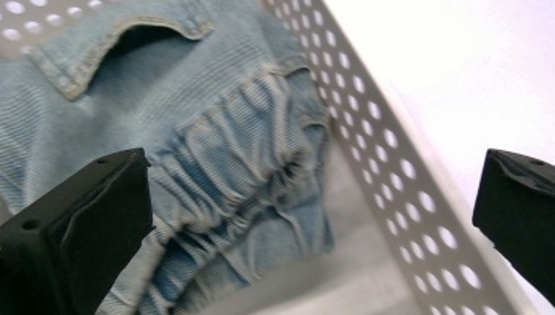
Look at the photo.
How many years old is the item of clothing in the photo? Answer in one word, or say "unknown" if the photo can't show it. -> Unknown
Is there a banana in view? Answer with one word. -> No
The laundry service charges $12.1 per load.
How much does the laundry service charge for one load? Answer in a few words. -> $12.1 per load
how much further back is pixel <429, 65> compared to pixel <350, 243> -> Close to 1.7 in.
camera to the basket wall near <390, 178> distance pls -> 6.1 in, roughly.
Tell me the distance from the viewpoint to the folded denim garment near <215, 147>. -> The camera is 6.2 in from the folded denim garment near <215, 147>.
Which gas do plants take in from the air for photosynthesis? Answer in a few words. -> Carbon dioxide
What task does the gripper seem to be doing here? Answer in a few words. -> Picking up or placing clothing
